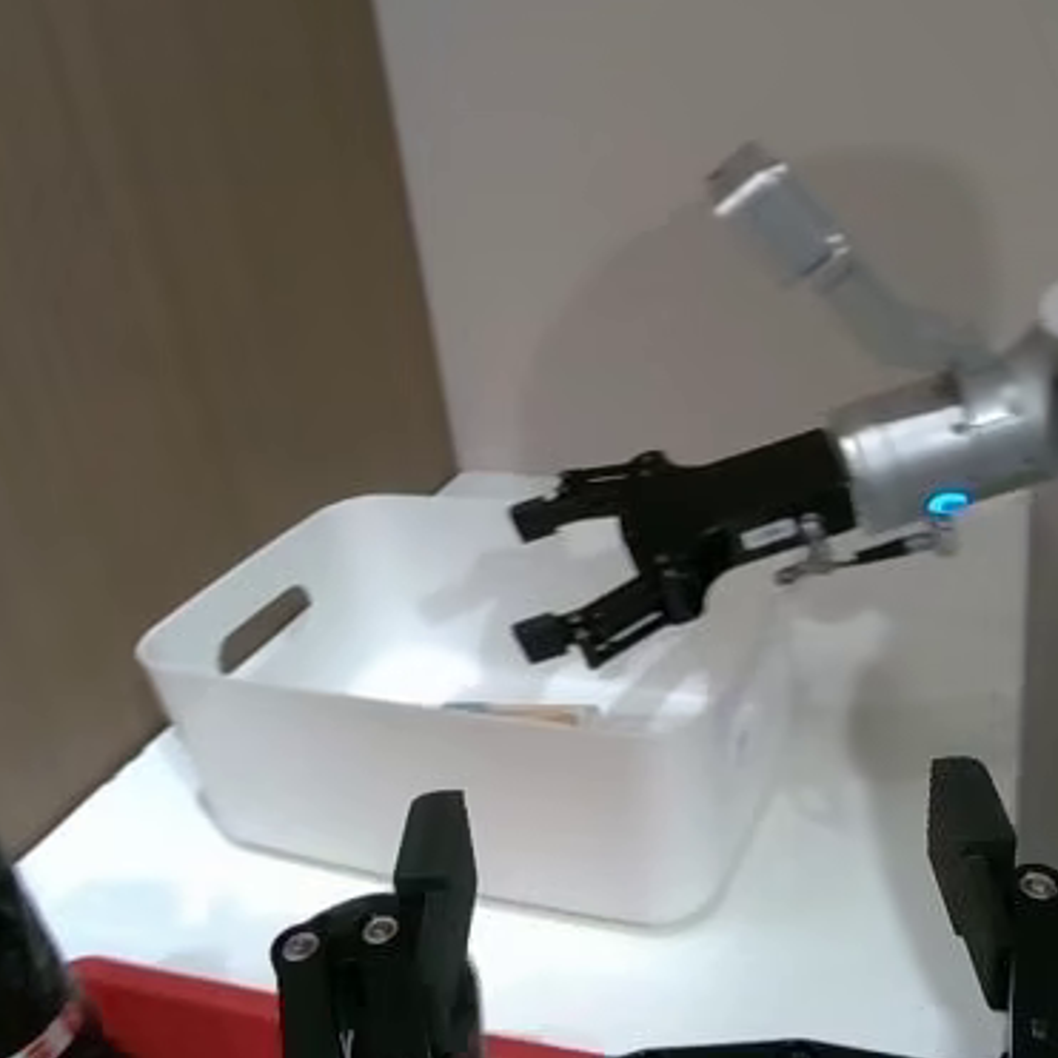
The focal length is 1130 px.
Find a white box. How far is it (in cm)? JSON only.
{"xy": [343, 714], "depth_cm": 49.0}
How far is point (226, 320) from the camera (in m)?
0.720
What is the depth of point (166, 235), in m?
0.667
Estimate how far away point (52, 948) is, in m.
0.364
